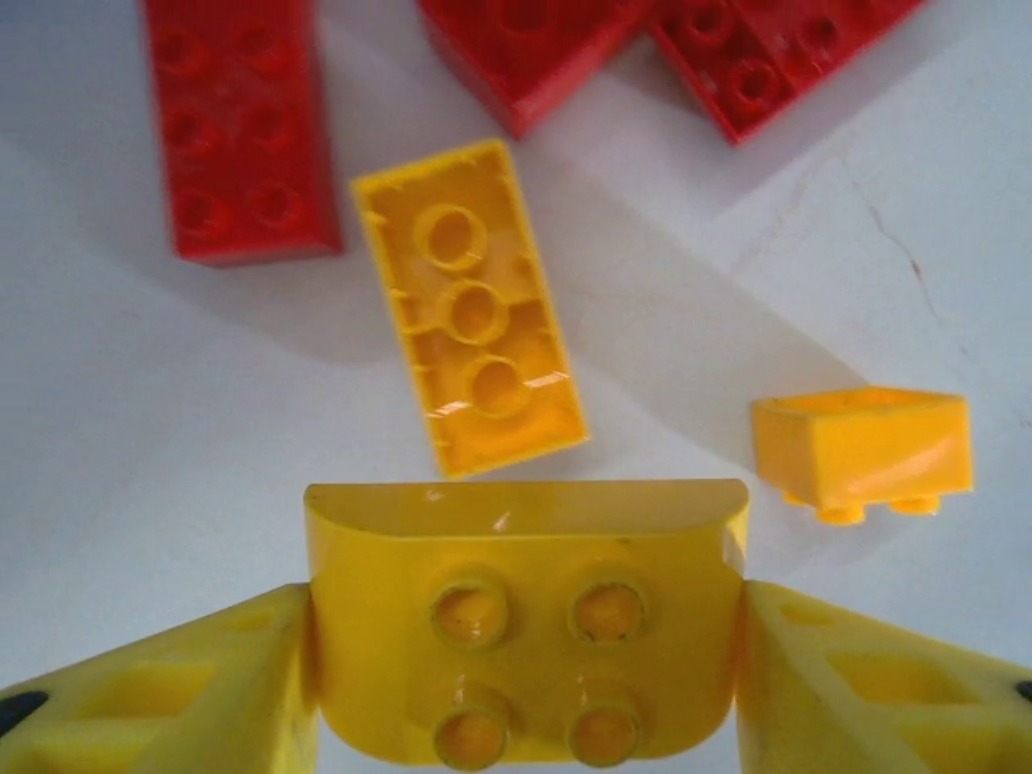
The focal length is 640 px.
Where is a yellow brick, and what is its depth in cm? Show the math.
Location: (445, 221)
Edges: (427, 160), (518, 459)
Size in pixels = √((518 − 427)² + (459 − 160)²) = 313 px
Actual size ≈ 6.3 cm
Distance = focal length × actual size / size in pixels = 640 × 6.3 / 313 = 12.9 cm
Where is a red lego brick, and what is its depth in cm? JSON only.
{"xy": [237, 95], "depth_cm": 12.7}
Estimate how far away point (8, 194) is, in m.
0.15
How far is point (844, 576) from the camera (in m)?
0.16
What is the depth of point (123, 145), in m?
0.15
